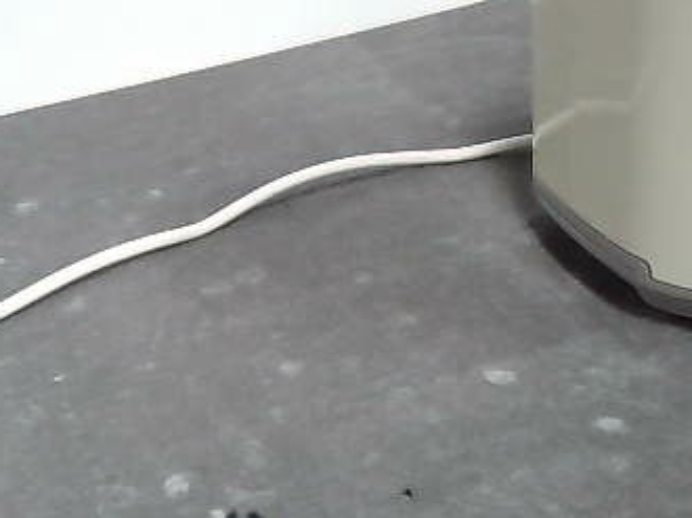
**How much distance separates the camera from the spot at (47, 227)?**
roughly 52.4 cm

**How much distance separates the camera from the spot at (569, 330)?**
roughly 37.6 cm

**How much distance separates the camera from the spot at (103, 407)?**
roughly 36.4 cm

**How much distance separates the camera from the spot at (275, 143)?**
roughly 59.3 cm

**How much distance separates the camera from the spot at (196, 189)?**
roughly 54.6 cm

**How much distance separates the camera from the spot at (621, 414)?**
roughly 32.9 cm

